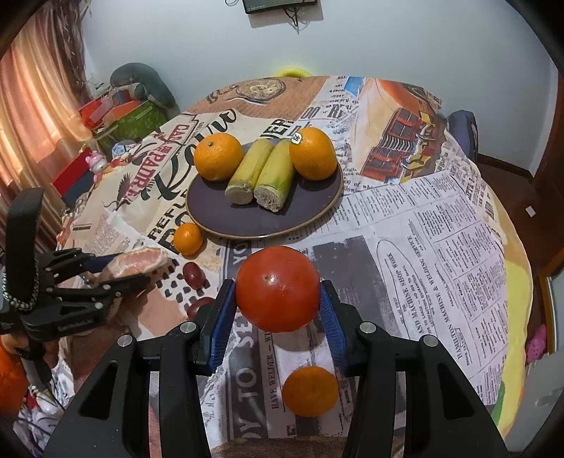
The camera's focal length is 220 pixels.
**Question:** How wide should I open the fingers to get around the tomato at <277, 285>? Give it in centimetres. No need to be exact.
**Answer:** 4 centimeters

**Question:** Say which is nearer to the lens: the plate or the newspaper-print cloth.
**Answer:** The newspaper-print cloth

